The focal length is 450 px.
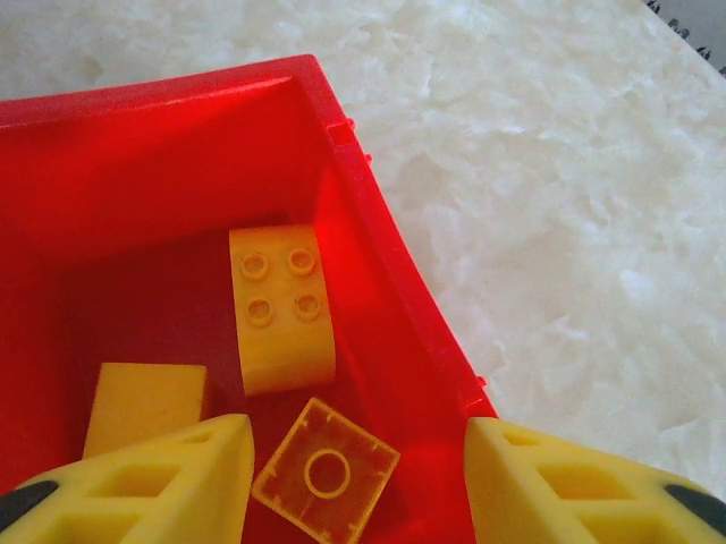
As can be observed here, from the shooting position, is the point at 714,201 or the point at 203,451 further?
the point at 714,201

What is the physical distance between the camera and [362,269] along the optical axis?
0.138 metres

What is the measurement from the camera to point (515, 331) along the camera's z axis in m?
0.207

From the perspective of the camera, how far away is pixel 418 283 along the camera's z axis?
0.397ft

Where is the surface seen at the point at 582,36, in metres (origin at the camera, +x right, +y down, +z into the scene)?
(0.155, -0.163, 0.301)

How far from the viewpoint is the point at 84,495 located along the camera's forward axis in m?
0.061

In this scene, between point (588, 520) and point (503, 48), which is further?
point (503, 48)

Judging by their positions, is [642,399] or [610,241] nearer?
[642,399]

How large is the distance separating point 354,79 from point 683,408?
235 millimetres

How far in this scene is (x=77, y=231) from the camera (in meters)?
0.163

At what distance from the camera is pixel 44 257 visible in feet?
0.533

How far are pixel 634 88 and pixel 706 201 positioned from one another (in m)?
0.087

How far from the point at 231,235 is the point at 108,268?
6.2 cm

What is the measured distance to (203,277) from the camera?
0.189 meters

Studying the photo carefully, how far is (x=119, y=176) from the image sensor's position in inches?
5.81

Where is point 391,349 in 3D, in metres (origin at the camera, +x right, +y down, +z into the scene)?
(0.011, 0.022, 0.135)

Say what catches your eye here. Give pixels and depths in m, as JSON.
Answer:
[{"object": "table", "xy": [567, 227], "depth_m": 0.236}, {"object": "red tray", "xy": [391, 261], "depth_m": 0.123}, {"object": "yellow brick", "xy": [326, 474], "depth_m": 0.131}]

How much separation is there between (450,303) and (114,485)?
0.531 feet
